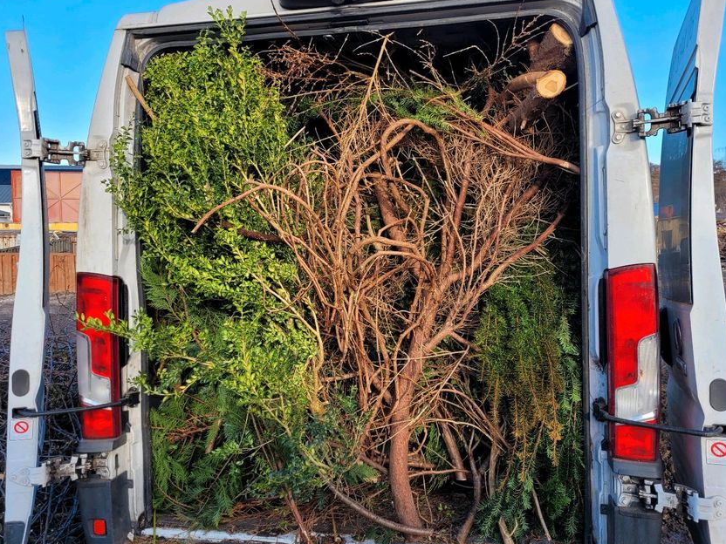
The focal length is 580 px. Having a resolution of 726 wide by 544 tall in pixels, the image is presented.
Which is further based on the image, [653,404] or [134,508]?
[134,508]

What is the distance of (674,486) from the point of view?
2.21 meters

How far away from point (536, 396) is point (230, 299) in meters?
1.46

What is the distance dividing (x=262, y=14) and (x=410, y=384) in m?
1.81

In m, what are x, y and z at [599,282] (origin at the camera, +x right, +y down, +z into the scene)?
(0.92, 0.04, 2.26)

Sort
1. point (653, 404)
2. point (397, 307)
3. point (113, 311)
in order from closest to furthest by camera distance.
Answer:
1. point (653, 404)
2. point (113, 311)
3. point (397, 307)

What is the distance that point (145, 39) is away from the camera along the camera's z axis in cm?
267

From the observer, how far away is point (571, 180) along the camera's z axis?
9.62 ft

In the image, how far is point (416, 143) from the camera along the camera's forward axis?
3.12m

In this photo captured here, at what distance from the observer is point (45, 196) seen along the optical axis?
2.57 m

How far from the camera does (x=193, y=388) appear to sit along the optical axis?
2955mm

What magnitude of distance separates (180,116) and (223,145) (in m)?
0.22

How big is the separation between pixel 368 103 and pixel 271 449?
1.83 meters

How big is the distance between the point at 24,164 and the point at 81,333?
2.49ft

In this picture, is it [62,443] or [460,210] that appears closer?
[460,210]

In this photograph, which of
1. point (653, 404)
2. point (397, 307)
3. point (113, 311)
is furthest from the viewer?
point (397, 307)

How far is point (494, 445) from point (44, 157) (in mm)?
2465

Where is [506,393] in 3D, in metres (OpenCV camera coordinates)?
(0.68, 0.58, 2.74)

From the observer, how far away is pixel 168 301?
2.75m

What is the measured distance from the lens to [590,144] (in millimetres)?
2314

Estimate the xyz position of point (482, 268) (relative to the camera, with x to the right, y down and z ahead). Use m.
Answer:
(0.60, -0.01, 2.94)

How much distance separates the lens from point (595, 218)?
2279 mm
